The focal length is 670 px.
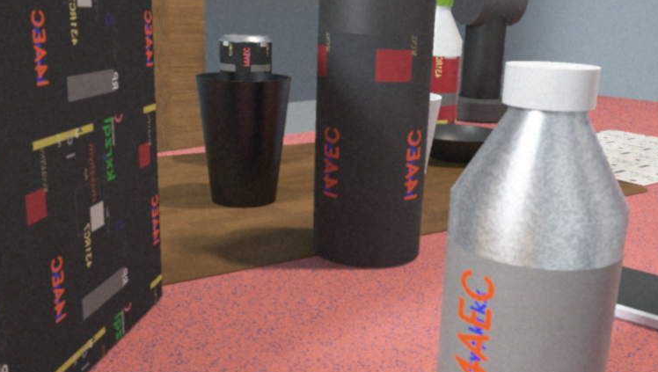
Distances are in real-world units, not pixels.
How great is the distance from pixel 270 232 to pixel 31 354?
257 millimetres

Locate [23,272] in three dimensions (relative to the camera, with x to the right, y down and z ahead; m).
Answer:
(-0.114, 0.032, 0.254)

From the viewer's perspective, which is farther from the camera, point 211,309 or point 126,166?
point 211,309

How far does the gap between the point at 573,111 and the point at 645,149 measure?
74.8 centimetres

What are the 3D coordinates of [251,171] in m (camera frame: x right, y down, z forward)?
(-0.064, -0.012, 0.556)

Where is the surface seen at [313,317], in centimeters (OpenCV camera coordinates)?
(-0.9, 7.3, 37.3)

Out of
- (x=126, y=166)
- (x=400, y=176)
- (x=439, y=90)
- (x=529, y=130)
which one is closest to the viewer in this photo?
(x=529, y=130)

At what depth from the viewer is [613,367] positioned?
329 millimetres

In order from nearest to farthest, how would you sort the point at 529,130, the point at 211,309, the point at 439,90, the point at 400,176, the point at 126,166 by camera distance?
the point at 529,130 → the point at 126,166 → the point at 211,309 → the point at 400,176 → the point at 439,90

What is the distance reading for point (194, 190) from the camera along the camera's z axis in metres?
0.62

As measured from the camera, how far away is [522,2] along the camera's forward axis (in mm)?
1033

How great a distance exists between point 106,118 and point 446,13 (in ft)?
2.08

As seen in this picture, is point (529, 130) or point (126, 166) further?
point (126, 166)

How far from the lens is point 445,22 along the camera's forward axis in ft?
2.81

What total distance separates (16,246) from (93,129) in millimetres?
69

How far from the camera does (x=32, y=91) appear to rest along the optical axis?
0.25 m

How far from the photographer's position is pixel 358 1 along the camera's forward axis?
0.40 meters

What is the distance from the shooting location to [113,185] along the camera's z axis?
0.32m

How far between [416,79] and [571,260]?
23.3 centimetres

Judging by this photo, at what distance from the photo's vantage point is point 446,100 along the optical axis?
34.36 inches

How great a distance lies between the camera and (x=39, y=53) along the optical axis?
254 millimetres

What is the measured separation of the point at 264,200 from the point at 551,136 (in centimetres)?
38.2
